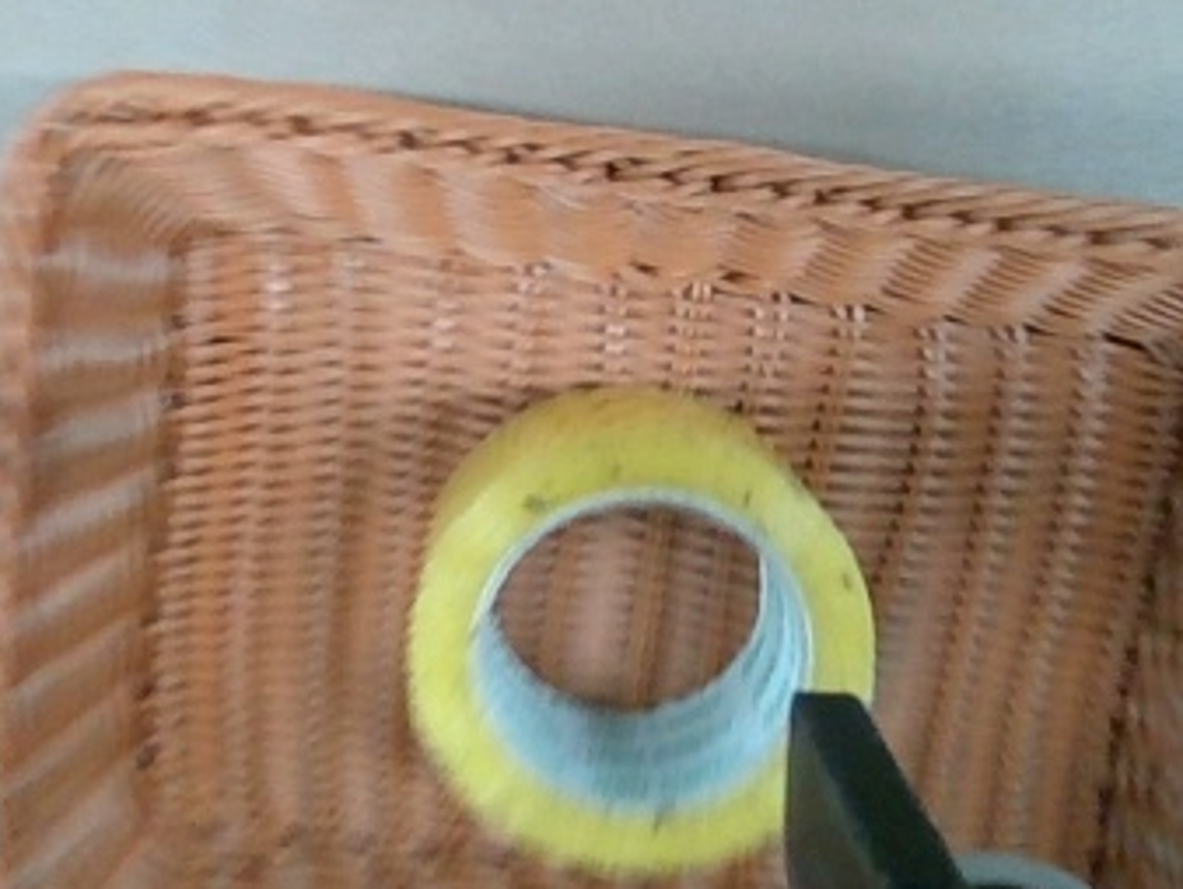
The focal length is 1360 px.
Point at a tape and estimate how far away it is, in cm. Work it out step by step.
Pixel: (663, 789)
Edges: (493, 830), (762, 437)
Apparent size = sqrt((762 - 493)**2 + (830 - 437)**2) = 476 px
True size ~ 11.8 cm
Depth = focal length * true size / apparent size = 1360 * 11.8 / 476 = 33.7 cm
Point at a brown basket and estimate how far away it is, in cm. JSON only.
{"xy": [1132, 449], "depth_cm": 36.9}
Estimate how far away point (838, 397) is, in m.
0.371
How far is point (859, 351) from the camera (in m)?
0.369
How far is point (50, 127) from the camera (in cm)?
30.9
